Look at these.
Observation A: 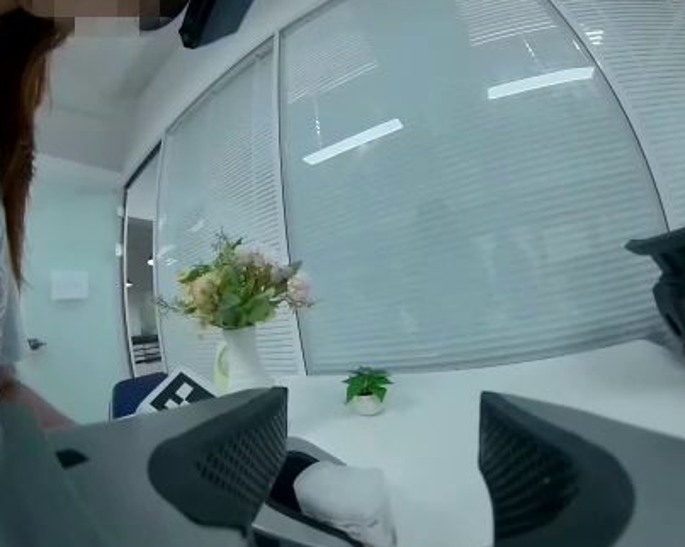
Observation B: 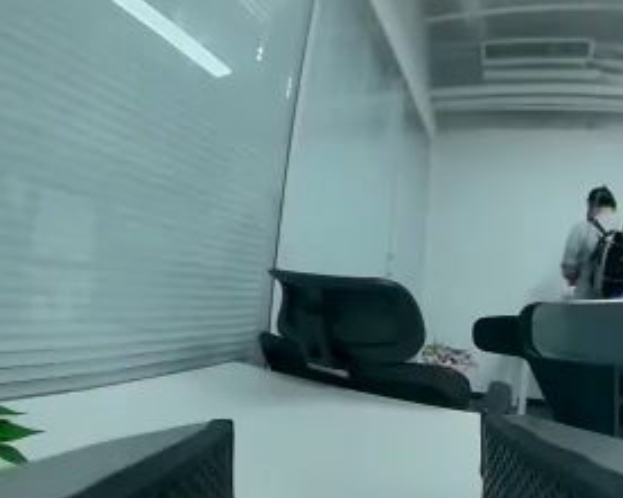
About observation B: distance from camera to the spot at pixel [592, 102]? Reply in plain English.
About 211.0 cm.

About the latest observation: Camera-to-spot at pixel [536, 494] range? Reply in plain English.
Depth: 5.4 cm.

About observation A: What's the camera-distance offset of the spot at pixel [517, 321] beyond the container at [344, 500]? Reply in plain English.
It's 35.7 cm farther away.

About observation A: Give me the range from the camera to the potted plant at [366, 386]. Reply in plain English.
Somewhere near 43.2 cm.

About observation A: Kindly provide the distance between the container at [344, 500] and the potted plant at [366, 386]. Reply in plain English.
It comes to 28.0 cm.

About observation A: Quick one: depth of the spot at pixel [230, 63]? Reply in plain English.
The camera is 116.1 cm from the spot at pixel [230, 63].

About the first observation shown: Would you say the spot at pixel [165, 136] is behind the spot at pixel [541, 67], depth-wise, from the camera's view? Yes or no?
yes

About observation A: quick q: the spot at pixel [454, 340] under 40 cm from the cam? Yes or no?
no

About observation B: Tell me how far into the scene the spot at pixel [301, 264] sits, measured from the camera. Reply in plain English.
Roughly 105.5 cm.

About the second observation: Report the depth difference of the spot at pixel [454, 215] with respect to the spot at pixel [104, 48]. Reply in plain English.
Depth difference is 225.9 cm.

